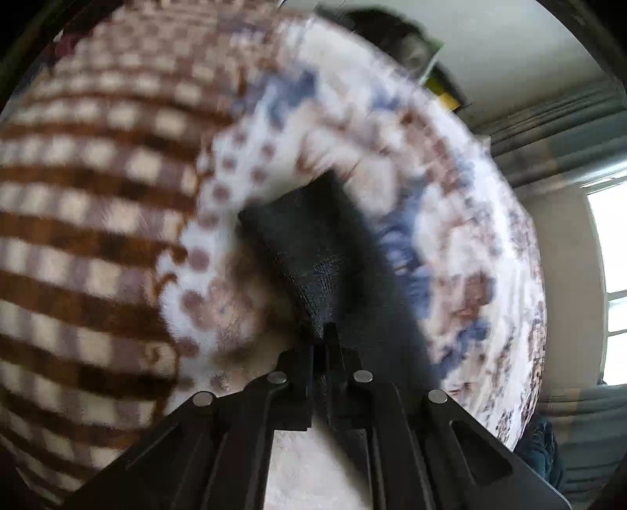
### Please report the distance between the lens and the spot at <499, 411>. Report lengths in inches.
12.7 in.

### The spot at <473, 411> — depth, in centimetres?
22.5 cm.

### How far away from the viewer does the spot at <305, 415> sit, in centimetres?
6.7 cm.

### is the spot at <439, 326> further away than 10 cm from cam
Yes.

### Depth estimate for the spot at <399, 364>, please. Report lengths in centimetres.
13.9 cm.

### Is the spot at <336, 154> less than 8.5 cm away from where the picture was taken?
No.

